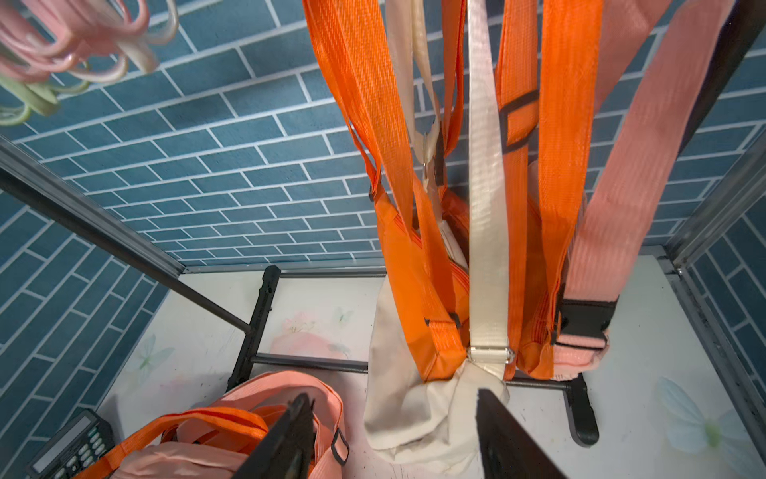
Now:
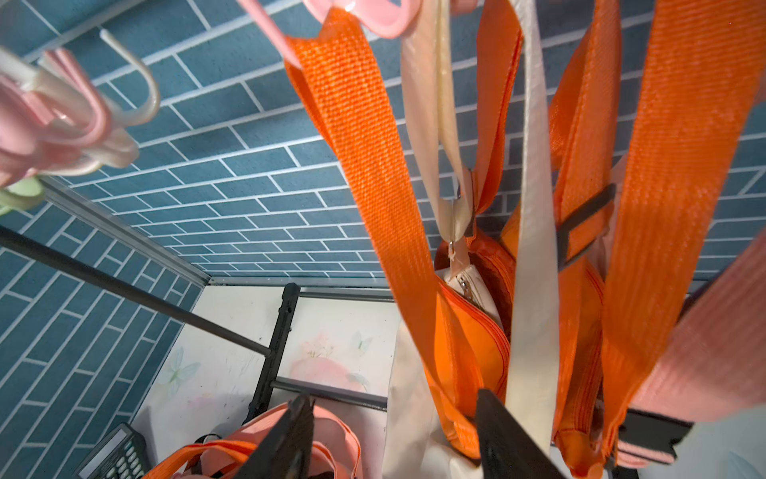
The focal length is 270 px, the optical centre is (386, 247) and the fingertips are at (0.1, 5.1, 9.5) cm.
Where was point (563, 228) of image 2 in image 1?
[503, 112]
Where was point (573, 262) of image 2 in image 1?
[514, 151]
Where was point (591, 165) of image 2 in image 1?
[521, 65]
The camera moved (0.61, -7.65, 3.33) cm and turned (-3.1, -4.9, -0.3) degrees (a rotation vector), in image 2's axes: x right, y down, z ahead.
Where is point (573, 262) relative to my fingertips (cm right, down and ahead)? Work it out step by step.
Same point in image 1: (514, 151)
Lens distortion: small, but non-square pixels can throw off triangulation
Estimated depth ≈ 13.9 cm
Right of the camera = (x − centre x) × depth ÷ focal length = (573 − 386) × 13.9 ÷ 270 = 9.6 cm
Down from the camera = (y − centre y) × depth ÷ focal length = (262 − 247) × 13.9 ÷ 270 = 0.8 cm
Offset = (right, down, depth) − fingertips = (9.6, 0.8, 13.9) − (0.1, 5.1, 9.5) = (9.5, -4.3, 4.4) cm
Between the fingers? no
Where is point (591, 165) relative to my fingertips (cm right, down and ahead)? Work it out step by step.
Same point in image 1: (521, 65)
Lens distortion: small, but non-square pixels can throw off triangulation
Estimated depth ≈ 11.7 cm
Right of the camera ≈ 8.9 cm
Down from the camera ≈ -3.4 cm
Offset = (right, down, depth) − fingertips = (8.9, -3.4, 11.7) − (0.1, 5.1, 9.5) = (8.8, -8.5, 2.2) cm
Between the fingers? no
